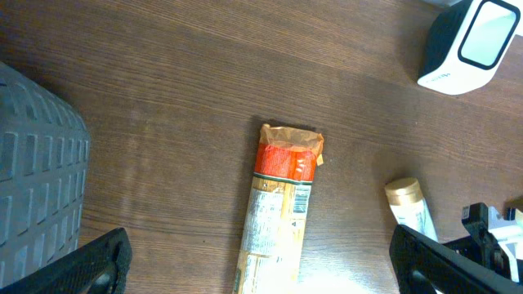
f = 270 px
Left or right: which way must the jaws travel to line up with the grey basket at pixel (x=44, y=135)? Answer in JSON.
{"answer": "left"}
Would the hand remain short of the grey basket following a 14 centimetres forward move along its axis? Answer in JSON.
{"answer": false}
